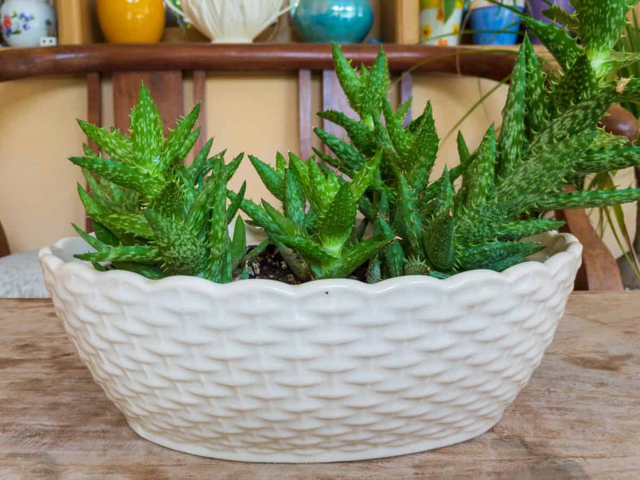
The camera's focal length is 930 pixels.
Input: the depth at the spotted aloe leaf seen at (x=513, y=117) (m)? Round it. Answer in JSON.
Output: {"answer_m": 0.50}
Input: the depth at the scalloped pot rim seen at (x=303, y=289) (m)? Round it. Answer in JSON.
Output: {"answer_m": 0.45}
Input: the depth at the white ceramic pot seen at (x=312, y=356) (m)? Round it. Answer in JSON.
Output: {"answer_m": 0.46}
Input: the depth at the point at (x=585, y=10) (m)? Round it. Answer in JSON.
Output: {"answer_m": 0.48}
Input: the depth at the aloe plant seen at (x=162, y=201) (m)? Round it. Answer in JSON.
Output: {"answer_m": 0.47}
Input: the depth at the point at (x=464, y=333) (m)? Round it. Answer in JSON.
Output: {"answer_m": 0.47}
